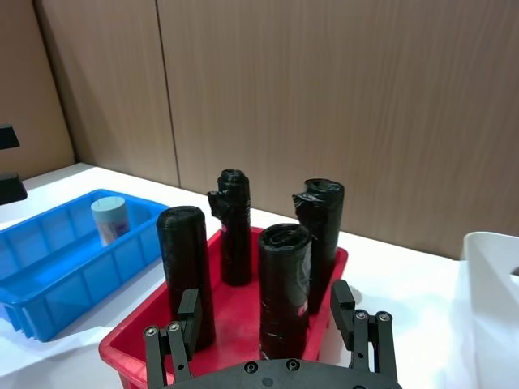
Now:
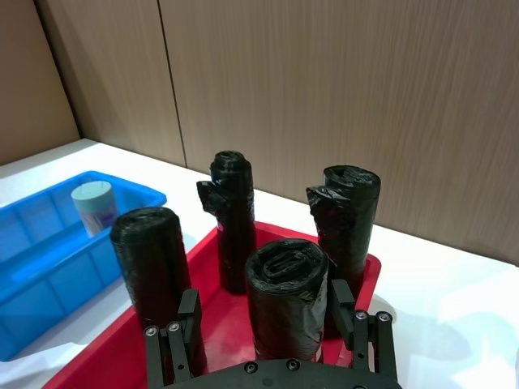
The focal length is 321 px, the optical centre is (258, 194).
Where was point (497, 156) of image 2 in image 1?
[431, 174]
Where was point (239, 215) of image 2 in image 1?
[238, 220]
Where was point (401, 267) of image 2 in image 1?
[365, 263]
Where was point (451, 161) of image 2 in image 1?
[399, 178]
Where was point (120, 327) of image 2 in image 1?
[153, 301]
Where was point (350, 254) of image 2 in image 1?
[325, 243]
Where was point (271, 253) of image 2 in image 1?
[273, 231]
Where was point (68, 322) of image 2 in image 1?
[94, 311]
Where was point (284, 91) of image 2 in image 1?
[268, 124]
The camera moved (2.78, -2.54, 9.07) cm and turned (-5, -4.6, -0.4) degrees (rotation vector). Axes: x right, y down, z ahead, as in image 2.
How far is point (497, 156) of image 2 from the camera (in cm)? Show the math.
In image 1: (431, 174)
Lens distortion: small
Corrected for the turn = (431, 174) rotated by (5, 4.6, 0.4) degrees = (468, 145)
Disparity in x = 468 - 497 = -29 px
Pixels from centre = 468 - 258 = 210 px
Depth = (focal length * move right - pixels from centre * move ahead) / disparity = (321 * 2.78 - 210 * 9.07) / (-29) = (892.38 - 1904.7) / (-29) = -1012.32 / (-29) = 34.9 cm
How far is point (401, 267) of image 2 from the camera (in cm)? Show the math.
In image 1: (365, 263)
Lens distortion: small
Corrected for the turn = (365, 263) rotated by (5, 4.6, 0.4) degrees = (392, 237)
Disparity in y = 237 - 267 = -30 px
Pixels from centre = 237 - 194 = 43 px
Depth = (focal length * move down - pixels from centre * move ahead) / disparity = (321 * (-2.54) - 43 * 9.07) / (-30) = (-815.34 - 390.01) / (-30) = -1205.35 / (-30) = 40.2 cm
